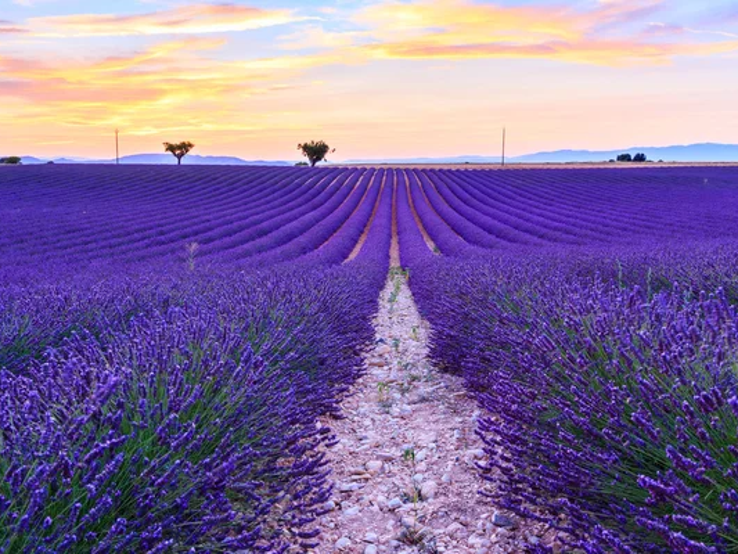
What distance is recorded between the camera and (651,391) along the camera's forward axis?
194 centimetres

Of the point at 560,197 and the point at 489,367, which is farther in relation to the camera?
the point at 560,197

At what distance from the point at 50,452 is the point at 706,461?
69.8 inches

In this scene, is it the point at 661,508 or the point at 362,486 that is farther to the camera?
the point at 362,486

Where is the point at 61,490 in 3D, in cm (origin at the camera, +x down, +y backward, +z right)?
(55, -146, -79)

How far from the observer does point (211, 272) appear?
7.94 meters

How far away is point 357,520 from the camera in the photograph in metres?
2.67

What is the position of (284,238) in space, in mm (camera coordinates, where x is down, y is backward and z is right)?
(-1047, -15561, -2321)

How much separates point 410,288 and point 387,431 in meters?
6.67

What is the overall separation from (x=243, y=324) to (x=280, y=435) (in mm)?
891

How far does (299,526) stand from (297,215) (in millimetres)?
18634

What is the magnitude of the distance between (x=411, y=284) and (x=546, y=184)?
22.5m

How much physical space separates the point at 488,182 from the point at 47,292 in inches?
1180

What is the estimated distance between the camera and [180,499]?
1644 mm

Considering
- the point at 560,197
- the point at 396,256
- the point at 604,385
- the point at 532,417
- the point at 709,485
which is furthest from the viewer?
the point at 560,197

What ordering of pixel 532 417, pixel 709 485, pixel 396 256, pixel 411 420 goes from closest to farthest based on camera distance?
pixel 709 485 → pixel 532 417 → pixel 411 420 → pixel 396 256

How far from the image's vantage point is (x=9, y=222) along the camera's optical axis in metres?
16.1

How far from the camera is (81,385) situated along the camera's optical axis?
2104 mm

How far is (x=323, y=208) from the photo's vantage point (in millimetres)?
22699

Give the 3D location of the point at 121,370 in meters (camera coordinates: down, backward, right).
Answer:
(0.36, -2.19, -0.96)

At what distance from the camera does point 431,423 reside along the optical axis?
154 inches

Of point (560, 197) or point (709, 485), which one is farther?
point (560, 197)

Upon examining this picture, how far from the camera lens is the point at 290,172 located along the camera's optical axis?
124 ft
